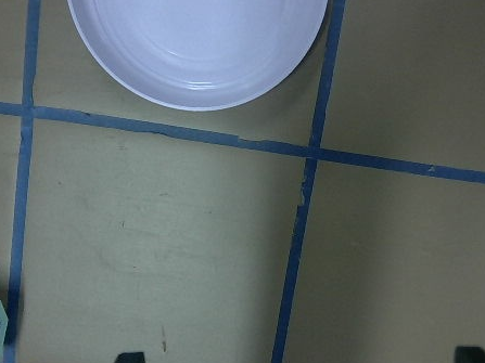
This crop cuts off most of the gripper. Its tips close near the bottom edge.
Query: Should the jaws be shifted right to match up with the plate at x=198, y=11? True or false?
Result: False.
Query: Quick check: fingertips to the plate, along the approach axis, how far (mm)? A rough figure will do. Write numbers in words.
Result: Two hundred sixty-three millimetres.
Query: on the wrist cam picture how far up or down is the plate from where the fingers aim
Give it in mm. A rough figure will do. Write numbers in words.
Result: Up by one hundred sixty-five millimetres.
